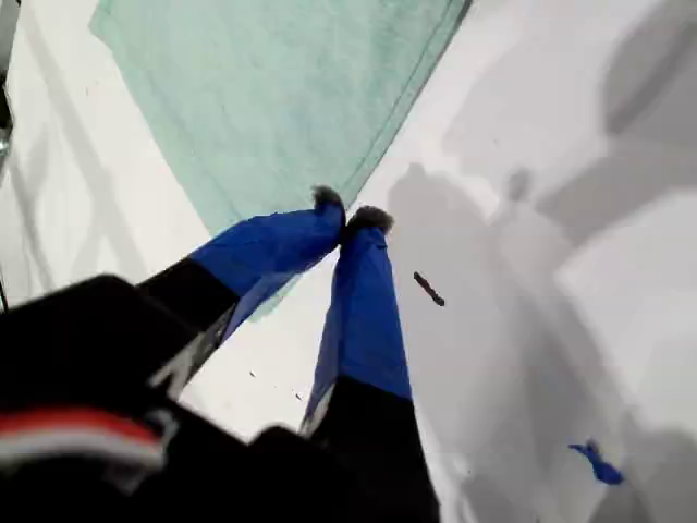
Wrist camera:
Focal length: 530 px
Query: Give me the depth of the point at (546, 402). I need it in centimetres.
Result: 15.2 cm
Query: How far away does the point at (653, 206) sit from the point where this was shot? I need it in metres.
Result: 0.129 m
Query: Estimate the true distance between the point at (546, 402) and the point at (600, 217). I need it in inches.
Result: 2.1 in
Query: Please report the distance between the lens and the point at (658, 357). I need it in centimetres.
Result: 13.3 cm
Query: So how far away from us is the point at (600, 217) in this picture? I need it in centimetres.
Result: 13.6 cm
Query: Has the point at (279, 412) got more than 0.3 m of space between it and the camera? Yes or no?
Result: no
